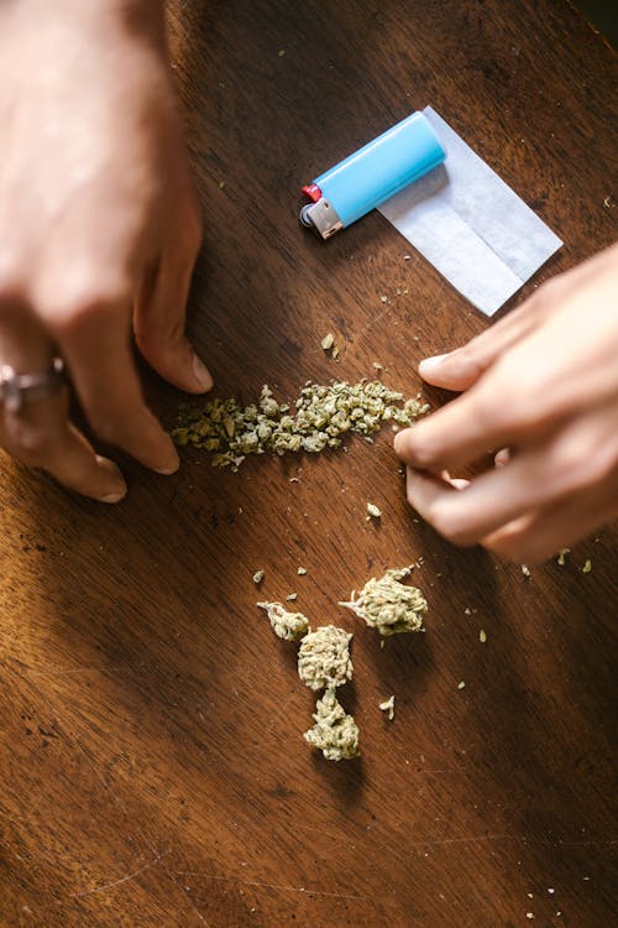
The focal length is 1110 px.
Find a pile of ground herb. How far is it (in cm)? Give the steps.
Position in the image: (293, 422)
Edges: (172, 437), (427, 405)
Size in the image = sqrt((427 - 172)**2 + (437 - 405)**2) = 257 px
Real size ~ 9.5 cm
Distance = focal length * real size / size in the image = 1110 * 9.5 / 257 = 41.0 cm
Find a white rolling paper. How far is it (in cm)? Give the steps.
Position in the image: (471, 225)
Edges: (424, 109), (520, 285)
Size in the image = sqrt((520 - 424)**2 + (285 - 109)**2) = 200 px
Real size ~ 7.5 cm
Distance = focal length * real size / size in the image = 1110 * 7.5 / 200 = 41.6 cm
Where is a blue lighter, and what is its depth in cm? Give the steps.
Position in the image: (371, 175)
Edges: (303, 224), (433, 131)
Size in the image = sqrt((433 - 303)**2 + (224 - 131)**2) = 160 px
Real size ~ 5.8 cm
Distance = focal length * real size / size in the image = 1110 * 5.8 / 160 = 40.2 cm
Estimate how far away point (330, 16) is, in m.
0.409
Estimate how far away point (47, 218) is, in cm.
31.9
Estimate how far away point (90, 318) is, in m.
0.323
